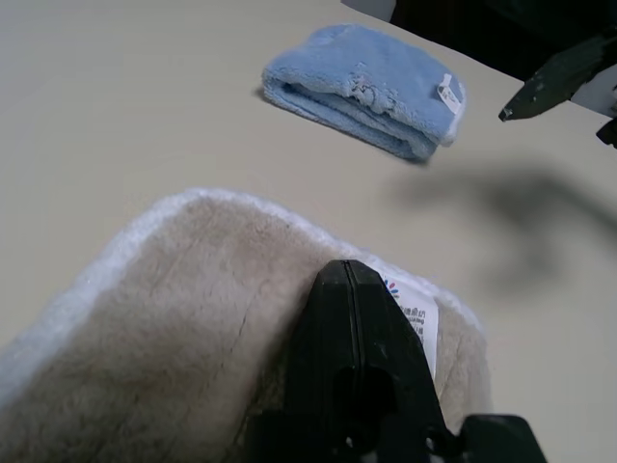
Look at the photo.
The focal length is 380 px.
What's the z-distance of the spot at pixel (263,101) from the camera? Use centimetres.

32.5cm

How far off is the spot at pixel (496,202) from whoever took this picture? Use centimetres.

30.1cm

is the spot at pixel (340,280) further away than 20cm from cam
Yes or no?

no

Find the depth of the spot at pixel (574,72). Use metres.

0.181m

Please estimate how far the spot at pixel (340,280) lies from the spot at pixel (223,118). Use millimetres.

231mm

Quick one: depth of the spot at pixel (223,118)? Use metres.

0.293m

